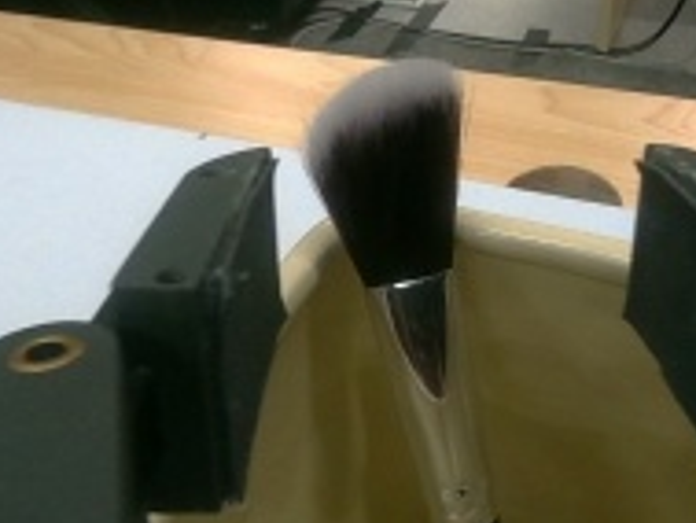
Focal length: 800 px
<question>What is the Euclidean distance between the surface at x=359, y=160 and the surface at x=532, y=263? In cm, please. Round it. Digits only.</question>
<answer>4</answer>
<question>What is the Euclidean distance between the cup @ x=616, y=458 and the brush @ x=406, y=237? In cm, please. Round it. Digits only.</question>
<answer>7</answer>
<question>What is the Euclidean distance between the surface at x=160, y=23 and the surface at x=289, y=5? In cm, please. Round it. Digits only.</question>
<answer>25</answer>
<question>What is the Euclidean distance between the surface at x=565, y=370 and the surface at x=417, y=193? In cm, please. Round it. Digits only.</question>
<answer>5</answer>
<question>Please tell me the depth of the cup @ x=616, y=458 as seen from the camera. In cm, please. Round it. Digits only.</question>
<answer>16</answer>
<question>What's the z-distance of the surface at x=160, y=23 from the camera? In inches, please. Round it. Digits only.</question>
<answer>59</answer>
